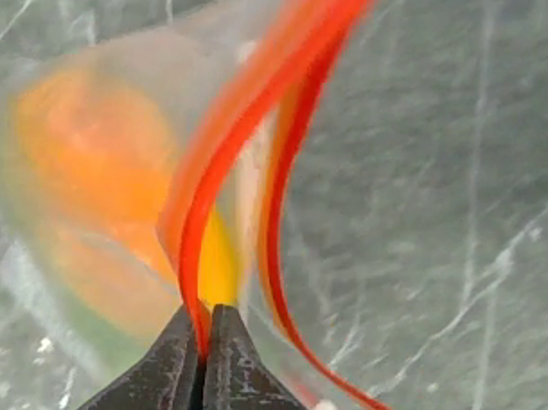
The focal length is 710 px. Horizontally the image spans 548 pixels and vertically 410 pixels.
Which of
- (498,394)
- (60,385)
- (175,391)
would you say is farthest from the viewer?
(498,394)

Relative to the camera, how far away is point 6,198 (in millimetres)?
484

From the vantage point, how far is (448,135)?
544 mm

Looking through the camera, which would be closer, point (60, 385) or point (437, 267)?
point (60, 385)

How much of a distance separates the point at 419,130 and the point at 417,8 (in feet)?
0.332

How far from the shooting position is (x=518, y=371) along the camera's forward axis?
510 mm

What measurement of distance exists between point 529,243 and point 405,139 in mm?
121

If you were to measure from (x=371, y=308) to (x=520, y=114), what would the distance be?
0.196 metres

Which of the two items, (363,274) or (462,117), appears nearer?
(363,274)

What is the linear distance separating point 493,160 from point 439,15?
0.123 m

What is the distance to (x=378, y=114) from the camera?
0.540 meters

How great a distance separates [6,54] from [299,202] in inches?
9.40

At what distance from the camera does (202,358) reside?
0.109 metres

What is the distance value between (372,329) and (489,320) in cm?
8.8

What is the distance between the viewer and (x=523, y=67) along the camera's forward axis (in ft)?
1.858

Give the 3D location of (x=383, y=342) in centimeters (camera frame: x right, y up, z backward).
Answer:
(7.7, -9.8, -50.1)

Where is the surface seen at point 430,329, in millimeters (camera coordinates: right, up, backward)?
(112, -90, -508)

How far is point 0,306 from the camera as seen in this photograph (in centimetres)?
46.7

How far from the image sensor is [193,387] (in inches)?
3.84

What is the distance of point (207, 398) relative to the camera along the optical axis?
3.69 inches

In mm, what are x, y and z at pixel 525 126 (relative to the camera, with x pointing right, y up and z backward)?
(194, 60, -555)

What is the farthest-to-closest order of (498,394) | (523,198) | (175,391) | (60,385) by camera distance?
(523,198), (498,394), (60,385), (175,391)
